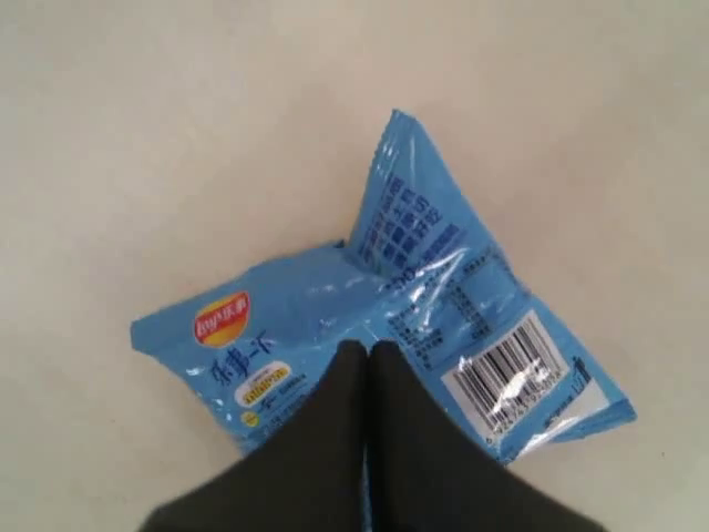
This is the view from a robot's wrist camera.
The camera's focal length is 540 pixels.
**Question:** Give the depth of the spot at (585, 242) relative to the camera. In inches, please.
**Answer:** Approx. 8.3 in

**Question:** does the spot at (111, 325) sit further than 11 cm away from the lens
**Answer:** Yes

